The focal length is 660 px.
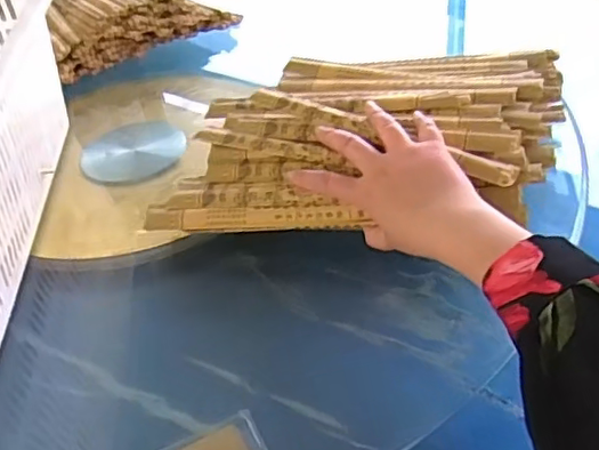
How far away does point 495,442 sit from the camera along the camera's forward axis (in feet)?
1.488

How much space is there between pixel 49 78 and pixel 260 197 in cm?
29.1

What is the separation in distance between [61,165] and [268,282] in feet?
0.972

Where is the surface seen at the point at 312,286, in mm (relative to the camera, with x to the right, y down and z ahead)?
(11, 55, 584)

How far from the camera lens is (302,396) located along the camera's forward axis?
495 mm

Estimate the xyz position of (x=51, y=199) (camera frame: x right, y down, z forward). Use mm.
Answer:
(-257, -26, 685)

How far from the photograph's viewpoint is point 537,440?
0.386 meters

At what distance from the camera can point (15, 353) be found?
54.2cm

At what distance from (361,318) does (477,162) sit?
6.23 inches

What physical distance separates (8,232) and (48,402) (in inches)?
6.02

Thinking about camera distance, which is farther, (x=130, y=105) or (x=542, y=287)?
(x=130, y=105)

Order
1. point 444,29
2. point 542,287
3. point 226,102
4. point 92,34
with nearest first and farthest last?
point 542,287, point 226,102, point 92,34, point 444,29

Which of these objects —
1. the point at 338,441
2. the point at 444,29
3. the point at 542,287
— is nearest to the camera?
the point at 542,287

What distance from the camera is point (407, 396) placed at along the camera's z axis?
484 mm

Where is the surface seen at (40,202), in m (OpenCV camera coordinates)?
(-0.251, -0.021, 0.638)

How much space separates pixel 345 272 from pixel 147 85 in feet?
1.455

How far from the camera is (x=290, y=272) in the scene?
59.9 cm

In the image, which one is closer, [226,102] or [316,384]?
[316,384]

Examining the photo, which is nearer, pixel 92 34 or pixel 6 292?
pixel 6 292

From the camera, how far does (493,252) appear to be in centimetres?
44.4

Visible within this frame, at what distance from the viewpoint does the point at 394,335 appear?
53.4 cm

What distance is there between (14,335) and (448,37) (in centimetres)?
146.1

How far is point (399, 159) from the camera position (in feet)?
1.686
